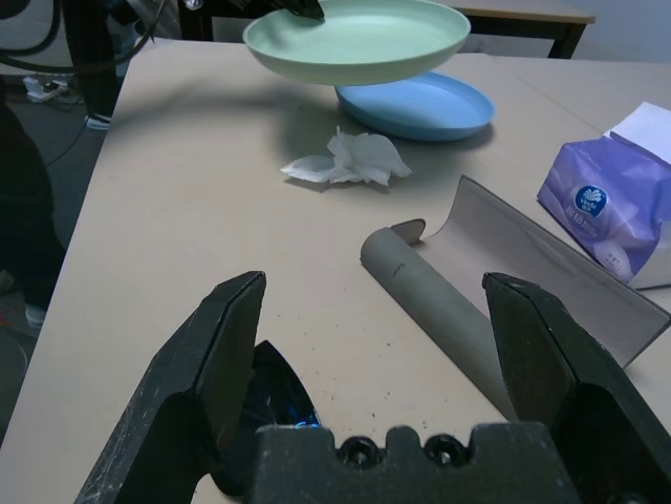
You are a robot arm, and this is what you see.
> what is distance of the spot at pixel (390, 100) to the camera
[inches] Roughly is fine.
~20 in.
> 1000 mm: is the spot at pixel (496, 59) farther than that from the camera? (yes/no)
No.
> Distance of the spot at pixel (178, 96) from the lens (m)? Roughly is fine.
~0.44 m.
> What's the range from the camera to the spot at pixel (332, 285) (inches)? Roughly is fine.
~10 in.
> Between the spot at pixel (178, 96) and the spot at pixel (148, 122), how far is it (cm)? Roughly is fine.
~7 cm.
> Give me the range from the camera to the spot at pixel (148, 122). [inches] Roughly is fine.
~15 in.
